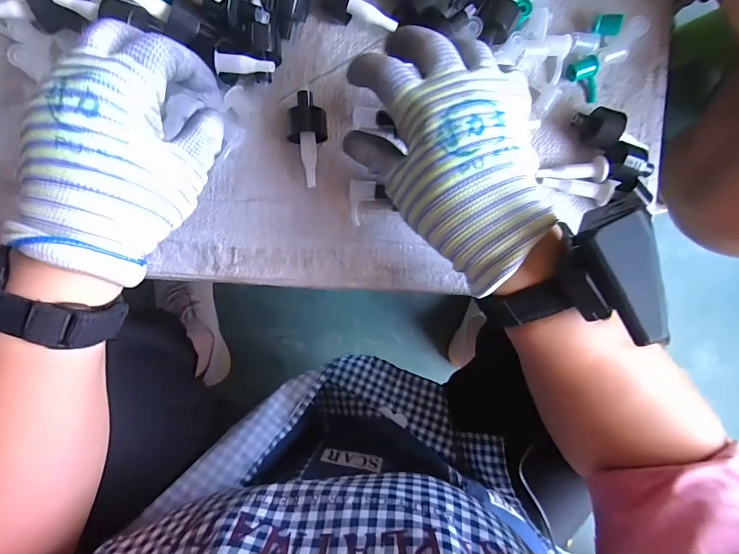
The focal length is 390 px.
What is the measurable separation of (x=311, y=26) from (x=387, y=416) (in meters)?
0.356

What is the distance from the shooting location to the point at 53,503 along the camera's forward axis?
229 mm

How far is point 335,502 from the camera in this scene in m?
0.217

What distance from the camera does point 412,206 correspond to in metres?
0.237

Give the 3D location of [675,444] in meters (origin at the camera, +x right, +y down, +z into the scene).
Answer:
(0.186, 0.102, 0.238)

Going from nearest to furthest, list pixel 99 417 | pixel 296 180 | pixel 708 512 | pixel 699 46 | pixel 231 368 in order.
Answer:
pixel 708 512, pixel 99 417, pixel 296 180, pixel 231 368, pixel 699 46

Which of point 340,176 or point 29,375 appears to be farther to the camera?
point 340,176

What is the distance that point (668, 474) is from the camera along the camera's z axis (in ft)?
0.728

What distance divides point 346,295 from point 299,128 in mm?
455

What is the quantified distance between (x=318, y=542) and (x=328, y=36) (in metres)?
0.348

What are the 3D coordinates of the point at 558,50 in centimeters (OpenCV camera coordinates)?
(15.6, -18.6, 32.3)

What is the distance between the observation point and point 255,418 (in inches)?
14.20

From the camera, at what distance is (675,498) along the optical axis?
20.6 centimetres

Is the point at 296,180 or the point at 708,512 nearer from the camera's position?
the point at 708,512

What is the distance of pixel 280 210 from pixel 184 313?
1.276ft

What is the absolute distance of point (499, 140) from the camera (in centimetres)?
21.6

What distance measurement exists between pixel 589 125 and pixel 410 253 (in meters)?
0.187

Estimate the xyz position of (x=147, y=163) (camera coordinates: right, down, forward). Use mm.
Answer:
(-118, -60, 209)

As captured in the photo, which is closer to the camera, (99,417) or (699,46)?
(99,417)

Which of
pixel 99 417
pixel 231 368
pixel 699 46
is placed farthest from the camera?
pixel 699 46

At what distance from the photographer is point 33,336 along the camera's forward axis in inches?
7.69

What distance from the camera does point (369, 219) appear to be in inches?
12.90

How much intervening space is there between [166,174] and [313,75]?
0.516 ft
